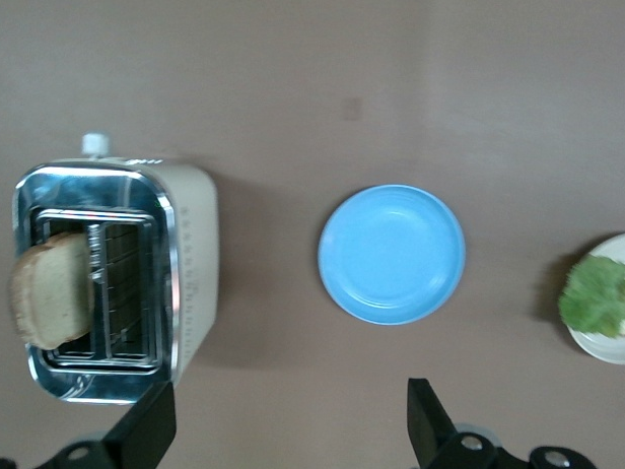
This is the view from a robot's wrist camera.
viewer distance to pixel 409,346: 23.1 in.
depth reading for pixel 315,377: 23.5 in.
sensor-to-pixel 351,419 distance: 24.0 in.
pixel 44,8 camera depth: 19.8 in.
